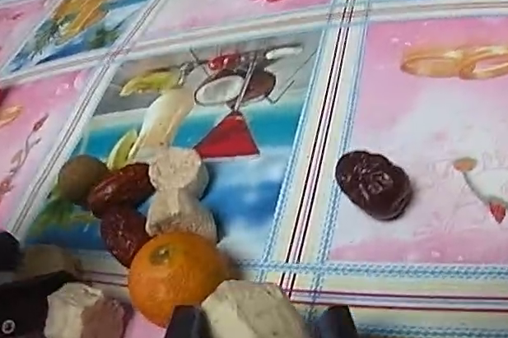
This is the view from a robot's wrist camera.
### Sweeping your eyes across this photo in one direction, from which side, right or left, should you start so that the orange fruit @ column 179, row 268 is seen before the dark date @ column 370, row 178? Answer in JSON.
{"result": "left"}

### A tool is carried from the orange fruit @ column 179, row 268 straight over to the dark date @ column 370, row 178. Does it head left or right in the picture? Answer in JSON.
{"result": "right"}

